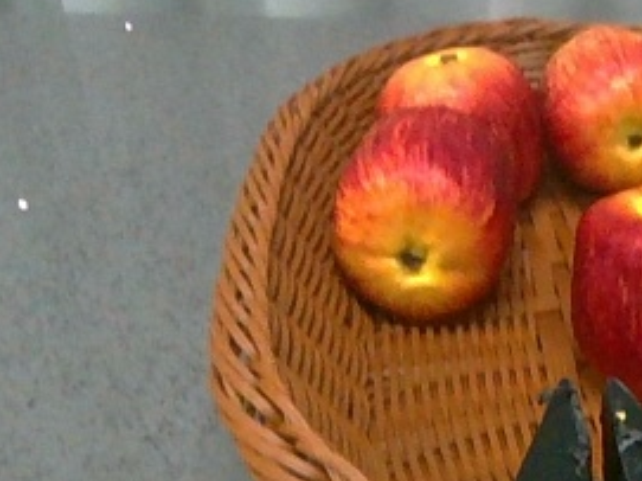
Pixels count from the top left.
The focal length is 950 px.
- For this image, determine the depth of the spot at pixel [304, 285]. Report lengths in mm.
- 312 millimeters
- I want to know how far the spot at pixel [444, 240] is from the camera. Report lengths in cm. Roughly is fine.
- 31 centimeters
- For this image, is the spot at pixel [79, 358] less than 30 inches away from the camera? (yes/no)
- yes
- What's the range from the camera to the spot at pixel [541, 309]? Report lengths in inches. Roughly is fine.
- 14 inches
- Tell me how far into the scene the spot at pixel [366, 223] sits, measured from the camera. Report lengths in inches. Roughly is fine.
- 13 inches
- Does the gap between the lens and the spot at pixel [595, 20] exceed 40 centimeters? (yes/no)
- yes
